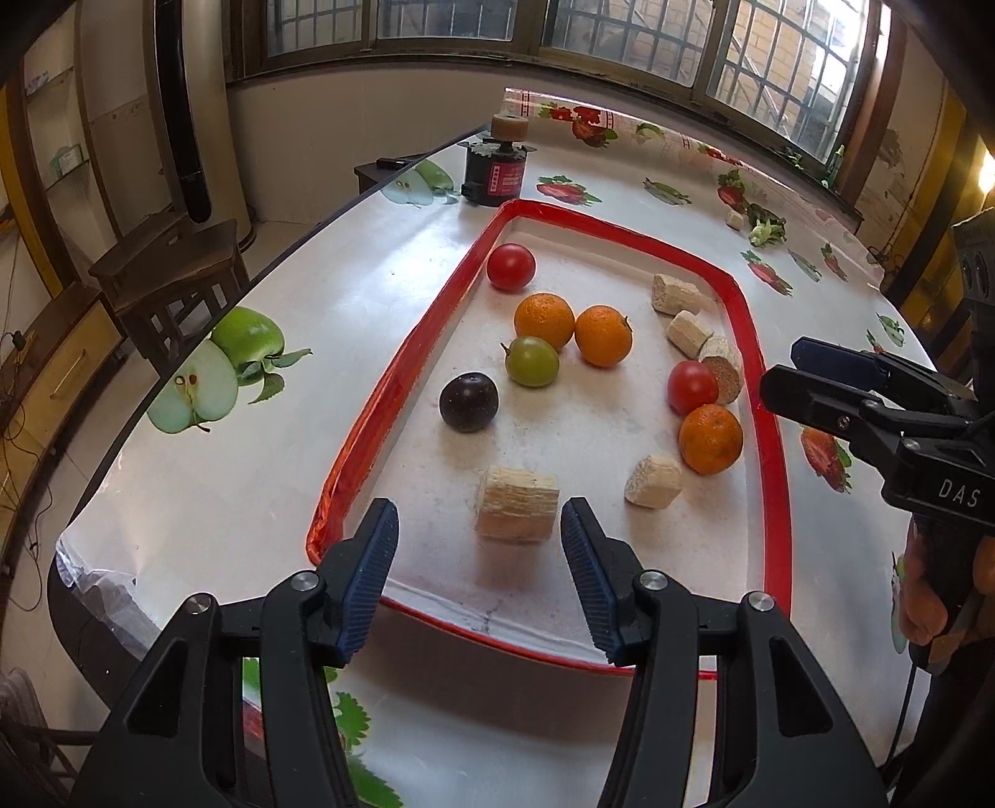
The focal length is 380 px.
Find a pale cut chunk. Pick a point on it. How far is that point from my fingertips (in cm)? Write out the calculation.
Where the fingertips would meet: at (477, 507), depth ≈ 13.1 cm
Pale cut chunk: at (516, 503), depth ≈ 14.0 cm
Ahead = object depth − fingertip depth = 14.0 − 13.1 = 0.9 cm
Right of the fingertips ≈ 1.5 cm
Down from the fingertips ≈ 0.1 cm
Straight-line distance = √(ahead² + right² + down²) = √(0.9² + 1.5² + 0.1²) = 1.8 cm
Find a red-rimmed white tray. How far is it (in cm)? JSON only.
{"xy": [723, 539], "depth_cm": 16.1}
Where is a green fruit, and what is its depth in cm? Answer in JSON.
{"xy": [202, 391], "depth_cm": 16.9}
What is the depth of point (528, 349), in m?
0.19
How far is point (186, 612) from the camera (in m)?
0.06
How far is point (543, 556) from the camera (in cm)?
15.3
